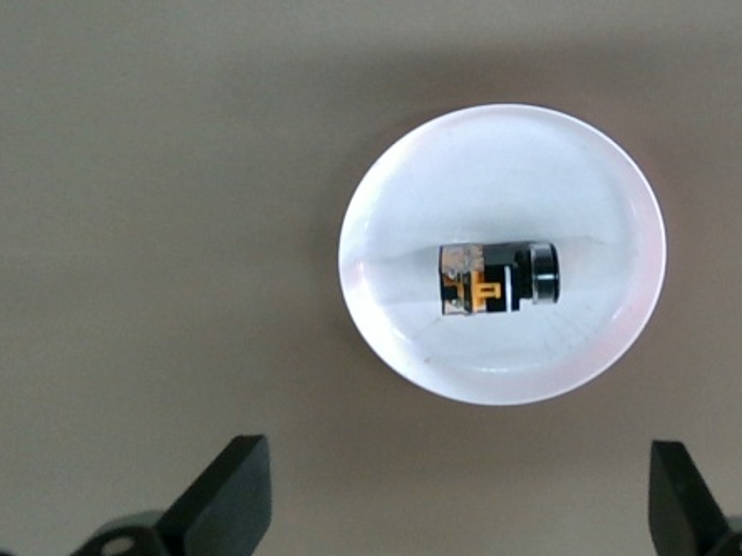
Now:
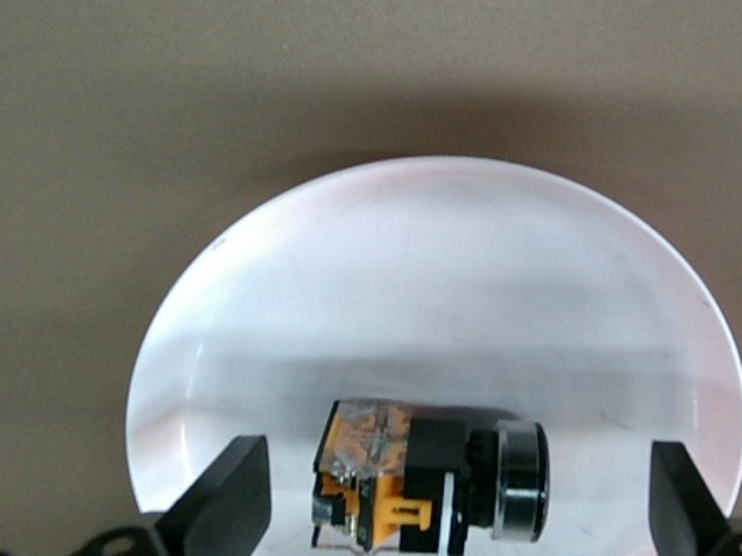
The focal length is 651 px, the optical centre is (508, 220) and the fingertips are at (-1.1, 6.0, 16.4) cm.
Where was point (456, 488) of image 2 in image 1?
[511, 273]
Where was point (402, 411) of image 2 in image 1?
[477, 246]
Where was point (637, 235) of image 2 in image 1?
[593, 137]
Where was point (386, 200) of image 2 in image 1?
[454, 133]
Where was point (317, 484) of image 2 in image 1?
[441, 280]
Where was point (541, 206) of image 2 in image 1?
[540, 126]
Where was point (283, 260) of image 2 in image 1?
[404, 173]
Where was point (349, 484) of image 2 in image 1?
[457, 279]
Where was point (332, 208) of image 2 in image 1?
[426, 141]
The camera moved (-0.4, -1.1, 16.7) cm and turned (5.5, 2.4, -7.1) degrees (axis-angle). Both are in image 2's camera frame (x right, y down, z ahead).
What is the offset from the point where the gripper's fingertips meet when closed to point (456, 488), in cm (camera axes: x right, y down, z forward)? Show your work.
In image 1: (511, 273)
Lens distortion: small
With the camera's turn undone = (511, 273) rotated by (-5.5, -2.4, 7.1) degrees = (473, 335)
Parallax in y = 335 - 488 = -153 px
Pixels from centre = 335 - 220 = 115 px
Depth = (focal length * move down - pixels from centre * move ahead) / parallax = (651 * (-1.1) - 115 * 16.7) / (-153) = (-716.1 - 1920.5) / (-153) = -2636.6 / (-153) = 17.2 cm
Right of the camera = (x - centre x) * depth / focal length = (456 - 508) * 17.2 / 651 = -1.4 cm
Down from the camera = (y - centre y) * depth / focal length = (488 - 220) * 17.2 / 651 = 7.1 cm
Offset = (right, down, depth) - fingertips = (-1.4, 7.1, 17.2) - (-1.1, 6.0, 16.4) = (-0.3, 1.1, 0.8) cm
Between the fingers? maybe
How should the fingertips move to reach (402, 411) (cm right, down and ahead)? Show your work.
In image 1: (477, 246)
Lens distortion: small
With the camera's turn undone = (477, 246) rotated by (-5.5, -2.4, 7.1) degrees = (442, 303)
Parallax in y = 303 - 411 = -108 px
Pixels from centre = 303 - 220 = 83 px
Depth = (focal length * move down - pixels from centre * move ahead) / parallax = (651 * (-1.1) - 83 * 16.7) / (-108) = (-716.1 - 1386.1) / (-108) = -2102.2 / (-108) = 19.5 cm
Right of the camera = (x - centre x) * depth / focal length = (402 - 508) * 19.5 / 651 = -3.2 cm
Down from the camera = (y - centre y) * depth / focal length = (411 - 220) * 19.5 / 651 = 5.7 cm
Offset = (right, down, depth) - fingertips = (-3.2, 5.7, 19.5) - (-1.1, 6.0, 16.4) = (-2.1, -0.3, 3.1) cm
Between the fingers? no
